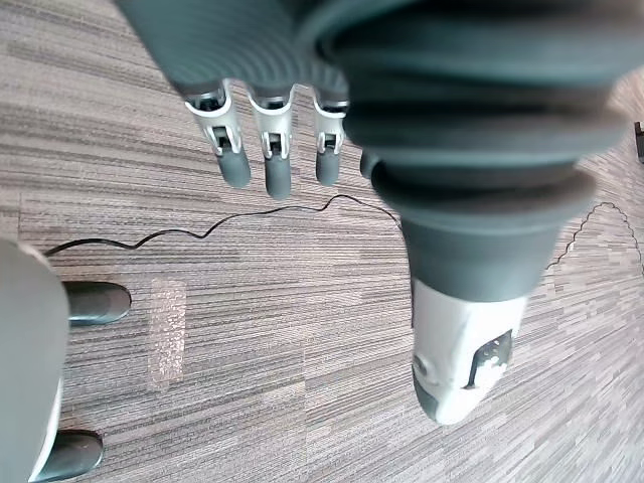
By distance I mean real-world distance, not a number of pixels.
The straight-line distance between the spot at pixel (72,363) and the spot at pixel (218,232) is 31 centimetres.
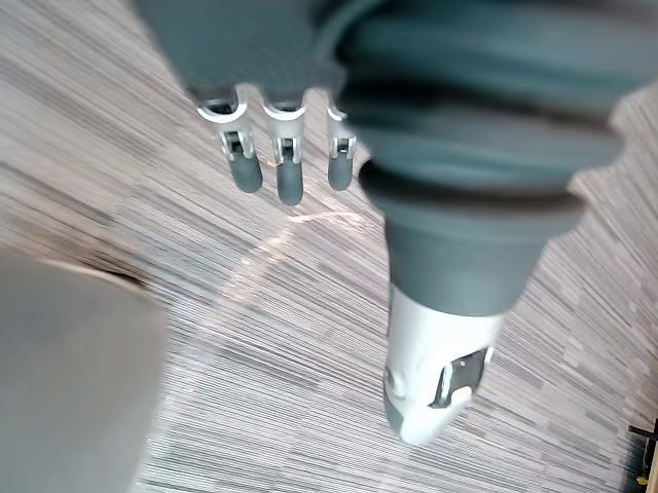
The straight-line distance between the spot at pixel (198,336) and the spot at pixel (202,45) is 50 centimetres.
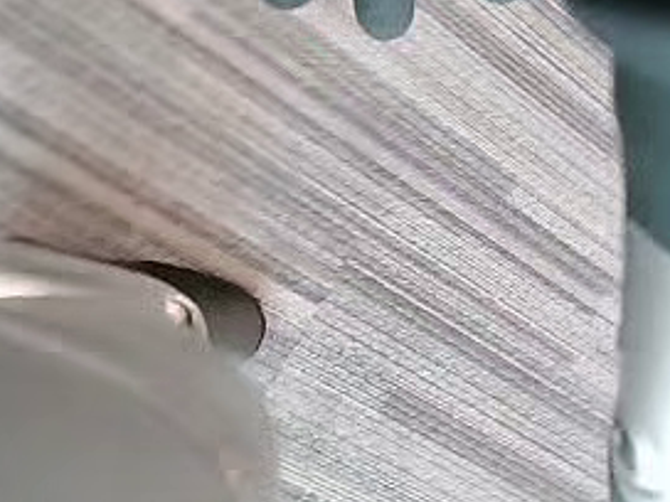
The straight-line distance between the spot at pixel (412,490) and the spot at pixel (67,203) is 33 centimetres.
